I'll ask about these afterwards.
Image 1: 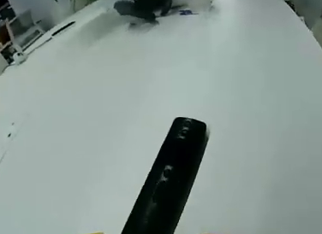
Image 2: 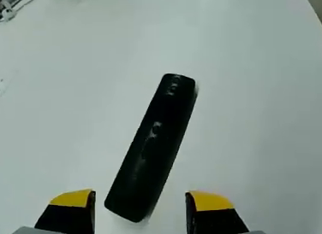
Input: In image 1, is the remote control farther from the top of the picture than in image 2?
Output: Yes.
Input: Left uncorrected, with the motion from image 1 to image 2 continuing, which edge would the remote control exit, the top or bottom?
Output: Top.
